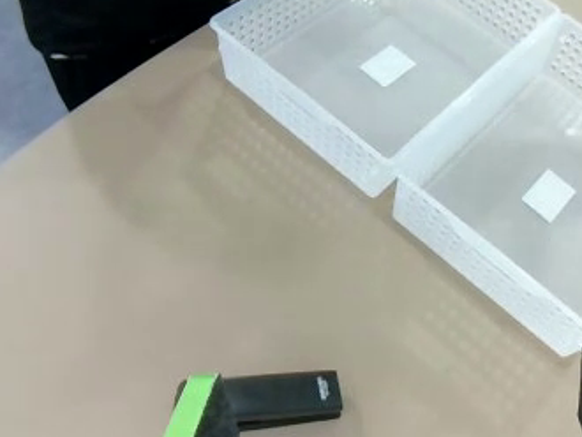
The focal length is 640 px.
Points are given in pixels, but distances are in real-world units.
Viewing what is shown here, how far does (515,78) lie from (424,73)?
94mm

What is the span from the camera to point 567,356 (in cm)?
49.2

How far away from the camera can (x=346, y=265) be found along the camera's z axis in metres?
0.525

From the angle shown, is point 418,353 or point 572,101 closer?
point 418,353

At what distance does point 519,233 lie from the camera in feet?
1.793

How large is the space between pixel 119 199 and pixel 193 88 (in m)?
0.136

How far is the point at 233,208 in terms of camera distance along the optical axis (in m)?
0.543

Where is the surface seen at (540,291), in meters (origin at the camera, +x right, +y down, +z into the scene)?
(0.182, 0.055, 0.444)

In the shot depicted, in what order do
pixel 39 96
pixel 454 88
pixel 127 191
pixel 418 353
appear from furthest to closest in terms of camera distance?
1. pixel 39 96
2. pixel 454 88
3. pixel 127 191
4. pixel 418 353

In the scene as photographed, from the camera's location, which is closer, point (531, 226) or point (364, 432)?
point (364, 432)

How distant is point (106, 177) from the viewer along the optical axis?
1.807 feet

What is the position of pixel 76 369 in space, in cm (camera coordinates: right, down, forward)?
(-16.7, 11.6, 46.9)

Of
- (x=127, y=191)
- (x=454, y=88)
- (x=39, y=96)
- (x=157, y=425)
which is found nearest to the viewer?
(x=157, y=425)

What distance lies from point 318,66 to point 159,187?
0.667 feet

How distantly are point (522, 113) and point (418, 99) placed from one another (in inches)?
4.33

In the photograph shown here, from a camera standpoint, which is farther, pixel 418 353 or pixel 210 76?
pixel 210 76

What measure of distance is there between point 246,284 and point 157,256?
3.01 inches

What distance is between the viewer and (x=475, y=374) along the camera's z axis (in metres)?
0.483

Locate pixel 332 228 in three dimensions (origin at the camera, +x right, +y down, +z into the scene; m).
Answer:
(0.035, 0.008, 0.539)

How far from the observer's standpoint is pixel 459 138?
1.846 feet

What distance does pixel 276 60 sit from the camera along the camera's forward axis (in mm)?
625

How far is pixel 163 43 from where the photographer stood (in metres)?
0.758

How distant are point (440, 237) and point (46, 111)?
1.497 m
